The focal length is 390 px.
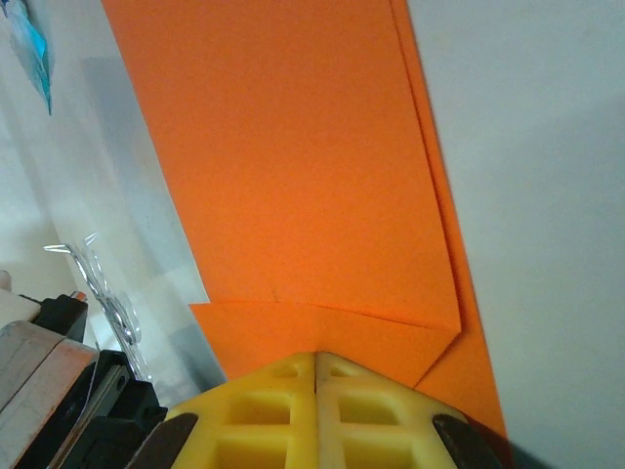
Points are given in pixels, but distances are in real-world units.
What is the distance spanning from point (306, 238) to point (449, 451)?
0.155 feet

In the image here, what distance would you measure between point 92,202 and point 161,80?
20.7cm

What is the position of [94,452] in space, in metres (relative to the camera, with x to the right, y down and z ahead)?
(-0.076, 0.077, 0.133)

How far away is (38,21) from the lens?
23.1cm

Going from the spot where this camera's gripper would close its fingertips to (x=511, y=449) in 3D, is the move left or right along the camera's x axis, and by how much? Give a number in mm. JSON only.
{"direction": "right", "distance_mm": 30}

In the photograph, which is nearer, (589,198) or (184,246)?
(589,198)

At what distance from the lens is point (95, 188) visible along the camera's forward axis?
25.5cm

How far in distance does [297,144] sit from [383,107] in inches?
0.90

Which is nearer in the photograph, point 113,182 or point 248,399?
point 248,399

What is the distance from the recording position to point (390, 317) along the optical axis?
0.072m

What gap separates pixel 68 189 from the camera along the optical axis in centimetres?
36.1

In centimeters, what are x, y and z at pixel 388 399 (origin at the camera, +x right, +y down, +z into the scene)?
(1.4, 3.1, 7.1)

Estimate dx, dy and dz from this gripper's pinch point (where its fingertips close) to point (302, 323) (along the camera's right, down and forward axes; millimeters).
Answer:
(-3, -11, 2)

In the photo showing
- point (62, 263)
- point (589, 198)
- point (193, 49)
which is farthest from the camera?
point (62, 263)

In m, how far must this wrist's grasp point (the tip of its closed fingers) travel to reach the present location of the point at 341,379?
0.019

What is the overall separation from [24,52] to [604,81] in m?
0.343

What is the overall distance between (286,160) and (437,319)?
4.3 cm

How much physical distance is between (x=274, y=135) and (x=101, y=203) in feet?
0.723

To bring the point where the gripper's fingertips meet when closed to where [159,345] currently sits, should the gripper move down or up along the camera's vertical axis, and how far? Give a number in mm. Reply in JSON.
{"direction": "down", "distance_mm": 38}

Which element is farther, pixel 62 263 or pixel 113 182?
pixel 62 263

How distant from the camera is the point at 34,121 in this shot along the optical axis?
1.351ft

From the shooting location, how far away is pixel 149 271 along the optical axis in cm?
20.6

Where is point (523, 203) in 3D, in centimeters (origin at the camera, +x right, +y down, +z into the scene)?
(2.6, -0.4, 4.7)

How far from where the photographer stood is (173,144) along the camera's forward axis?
120 mm

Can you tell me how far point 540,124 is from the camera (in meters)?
0.043

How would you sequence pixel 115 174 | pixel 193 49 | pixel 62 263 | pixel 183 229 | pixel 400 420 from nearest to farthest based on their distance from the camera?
pixel 400 420, pixel 193 49, pixel 183 229, pixel 115 174, pixel 62 263

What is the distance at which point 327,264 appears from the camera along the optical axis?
0.268 ft
